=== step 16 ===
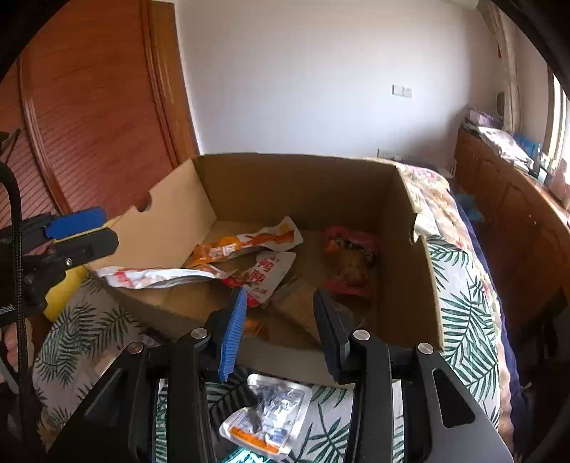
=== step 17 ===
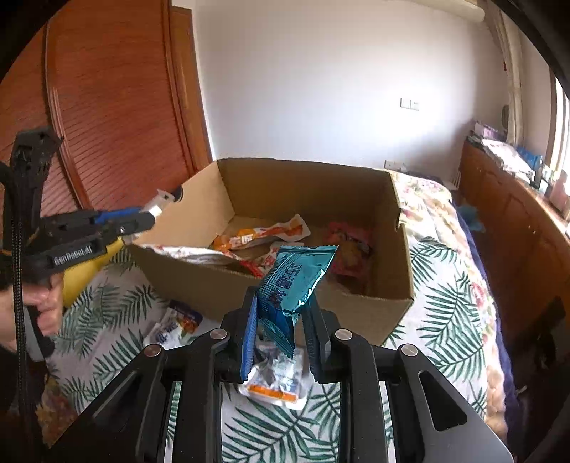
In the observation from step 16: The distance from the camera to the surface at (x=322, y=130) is 67.2 inches.
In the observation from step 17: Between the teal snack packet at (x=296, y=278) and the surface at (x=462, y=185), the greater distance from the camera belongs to the surface at (x=462, y=185).
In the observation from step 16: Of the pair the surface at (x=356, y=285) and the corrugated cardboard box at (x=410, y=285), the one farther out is the surface at (x=356, y=285).
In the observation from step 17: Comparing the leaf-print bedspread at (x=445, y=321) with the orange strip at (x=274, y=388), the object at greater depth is the leaf-print bedspread.
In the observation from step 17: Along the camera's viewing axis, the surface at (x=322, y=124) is 67.1 inches out.
